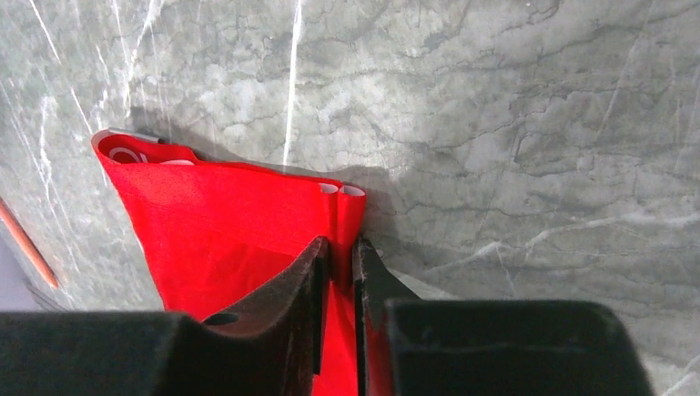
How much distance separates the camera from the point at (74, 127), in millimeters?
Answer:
Somewhere near 266 mm.
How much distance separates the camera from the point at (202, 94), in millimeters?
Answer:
Somewhere near 169 mm.
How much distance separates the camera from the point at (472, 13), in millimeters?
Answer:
Somewhere near 94 mm.
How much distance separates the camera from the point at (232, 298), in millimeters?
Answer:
Somewhere near 217 mm.
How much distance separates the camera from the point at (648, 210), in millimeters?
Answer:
Somewhere near 90 mm.
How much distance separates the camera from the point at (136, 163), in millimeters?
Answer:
Somewhere near 188 mm.
